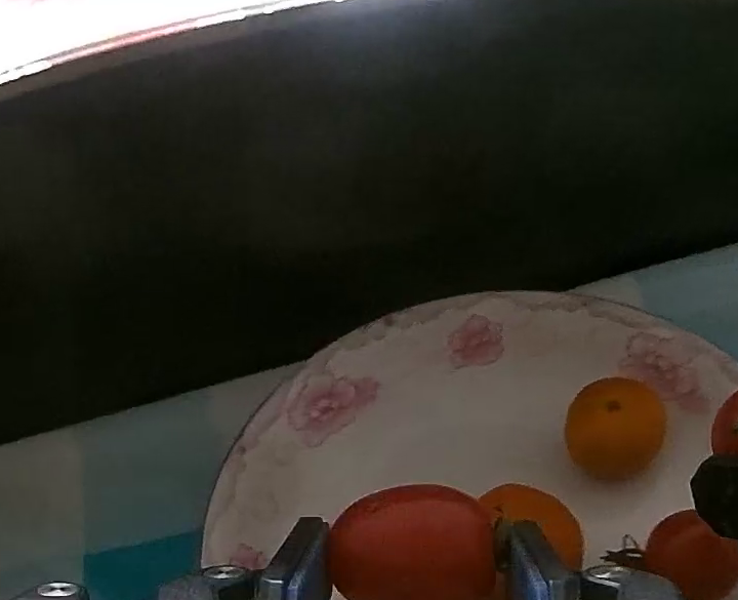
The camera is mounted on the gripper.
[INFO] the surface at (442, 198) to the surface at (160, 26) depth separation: 6.4 centimetres
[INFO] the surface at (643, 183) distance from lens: 26.4 centimetres
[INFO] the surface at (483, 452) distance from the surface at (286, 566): 13.3 centimetres
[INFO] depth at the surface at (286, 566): 11.8 centimetres
